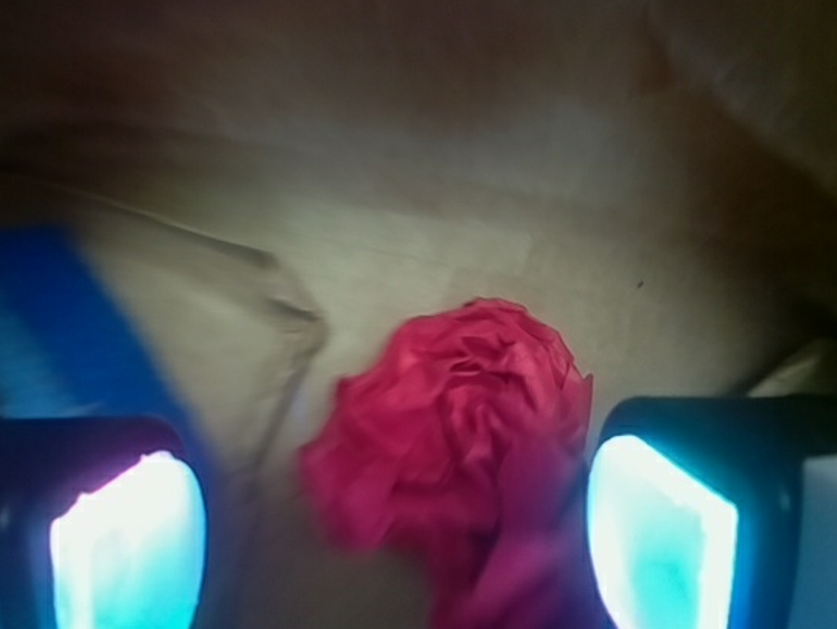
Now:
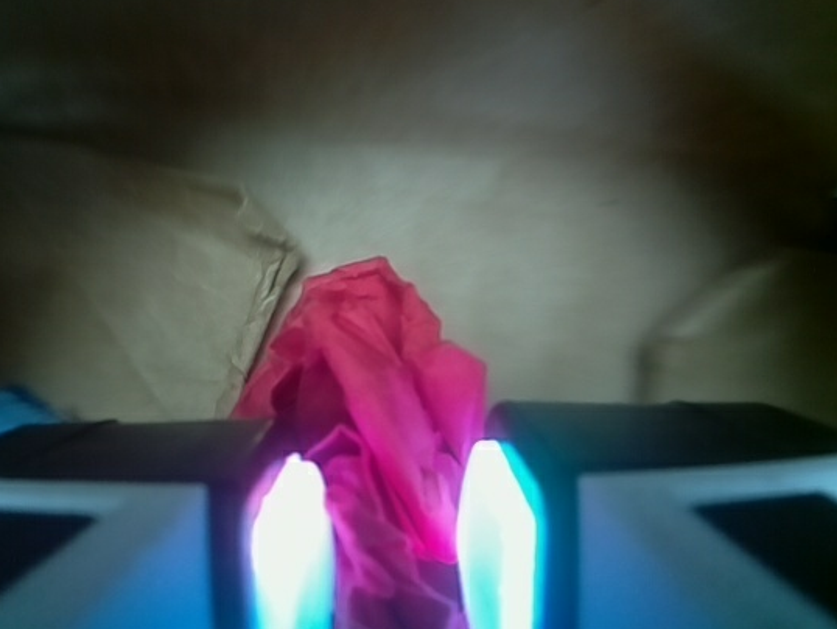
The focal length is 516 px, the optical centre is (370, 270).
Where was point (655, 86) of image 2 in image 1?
[696, 171]
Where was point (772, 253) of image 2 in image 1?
[798, 341]
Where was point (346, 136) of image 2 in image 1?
[376, 200]
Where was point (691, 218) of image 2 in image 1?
[720, 303]
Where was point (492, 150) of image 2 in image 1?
[525, 224]
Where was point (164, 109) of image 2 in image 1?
[184, 160]
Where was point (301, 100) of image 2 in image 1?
[331, 160]
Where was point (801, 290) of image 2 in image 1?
[826, 379]
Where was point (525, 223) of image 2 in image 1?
[555, 301]
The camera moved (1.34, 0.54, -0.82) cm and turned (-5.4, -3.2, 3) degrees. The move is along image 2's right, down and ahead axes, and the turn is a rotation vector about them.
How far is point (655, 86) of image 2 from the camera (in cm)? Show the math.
Match in image 1: (696, 171)
Lens distortion: too large to triangulate
Depth: about 11.6 cm
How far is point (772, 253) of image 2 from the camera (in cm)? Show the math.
Match in image 1: (798, 341)
Lens distortion: too large to triangulate
Depth: about 12.9 cm
